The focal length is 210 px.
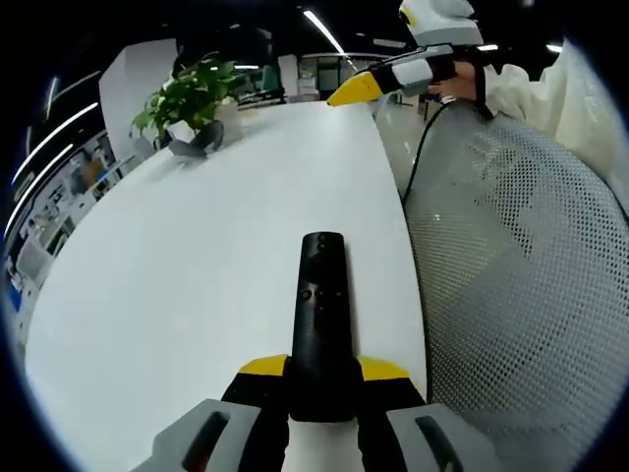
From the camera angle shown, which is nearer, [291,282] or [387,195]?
[291,282]

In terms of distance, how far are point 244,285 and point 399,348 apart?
0.132m

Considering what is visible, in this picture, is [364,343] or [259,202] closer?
[364,343]

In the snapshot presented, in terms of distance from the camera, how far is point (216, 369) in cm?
11.6

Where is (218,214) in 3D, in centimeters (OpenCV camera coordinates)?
(-14.0, -5.0, 24.4)

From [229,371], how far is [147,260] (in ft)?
0.636

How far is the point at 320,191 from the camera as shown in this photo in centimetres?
26.2

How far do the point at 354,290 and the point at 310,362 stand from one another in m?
0.072

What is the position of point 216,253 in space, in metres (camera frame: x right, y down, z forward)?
(-0.113, 0.000, 0.195)

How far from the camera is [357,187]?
267 millimetres

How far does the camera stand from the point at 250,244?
201 millimetres

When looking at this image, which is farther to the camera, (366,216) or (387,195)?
(387,195)

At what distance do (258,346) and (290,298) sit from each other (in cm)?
4.5

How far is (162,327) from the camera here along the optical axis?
0.135m

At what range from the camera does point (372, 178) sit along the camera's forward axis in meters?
0.284

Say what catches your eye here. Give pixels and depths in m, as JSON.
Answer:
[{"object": "black remote", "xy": [321, 315], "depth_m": 0.119}, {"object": "white tabletop", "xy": [197, 246], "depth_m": 0.204}]

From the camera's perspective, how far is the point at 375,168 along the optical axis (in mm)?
309

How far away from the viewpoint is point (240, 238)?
0.683ft
